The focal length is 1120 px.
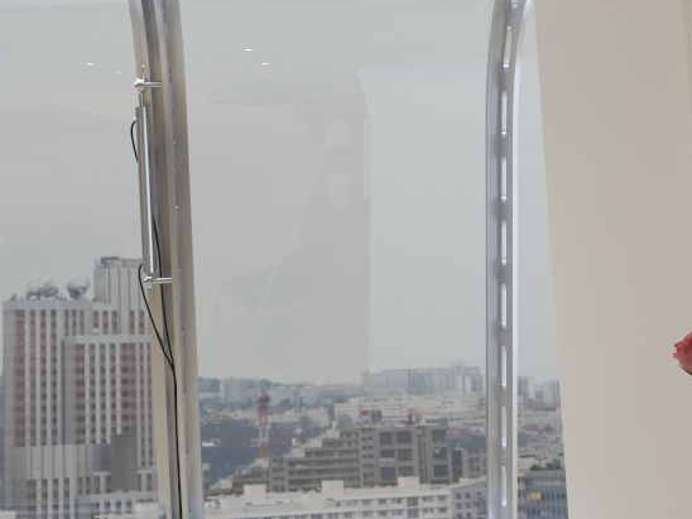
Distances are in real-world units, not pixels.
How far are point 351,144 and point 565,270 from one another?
8.34 ft

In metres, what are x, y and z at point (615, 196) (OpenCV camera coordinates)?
(0.62, -0.15, 2.64)

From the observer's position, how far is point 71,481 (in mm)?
5397

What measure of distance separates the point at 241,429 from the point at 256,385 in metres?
0.23

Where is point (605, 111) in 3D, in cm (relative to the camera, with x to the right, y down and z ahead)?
(61, -35, 269)

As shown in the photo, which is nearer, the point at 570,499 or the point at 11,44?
the point at 570,499

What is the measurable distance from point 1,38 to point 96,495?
2224 mm

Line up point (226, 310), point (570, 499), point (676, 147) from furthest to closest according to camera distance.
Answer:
point (226, 310), point (570, 499), point (676, 147)

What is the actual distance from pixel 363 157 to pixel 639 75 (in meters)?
2.81

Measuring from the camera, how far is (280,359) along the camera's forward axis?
5395 mm

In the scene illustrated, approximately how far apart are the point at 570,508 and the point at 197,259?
9.35 ft

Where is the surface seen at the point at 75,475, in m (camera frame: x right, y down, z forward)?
(-1.33, 1.06, 5.39)

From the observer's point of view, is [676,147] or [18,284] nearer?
[676,147]

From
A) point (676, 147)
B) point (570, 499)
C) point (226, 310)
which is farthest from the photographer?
point (226, 310)

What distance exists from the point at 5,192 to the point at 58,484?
56.9 inches

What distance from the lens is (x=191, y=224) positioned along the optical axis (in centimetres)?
526

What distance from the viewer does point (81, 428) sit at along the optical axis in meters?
5.36

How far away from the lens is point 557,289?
9.53 ft

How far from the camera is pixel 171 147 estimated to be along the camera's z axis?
491 cm

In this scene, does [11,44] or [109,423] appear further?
[109,423]

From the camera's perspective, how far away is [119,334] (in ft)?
17.4

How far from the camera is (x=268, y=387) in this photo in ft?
17.7

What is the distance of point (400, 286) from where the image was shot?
17.7 ft
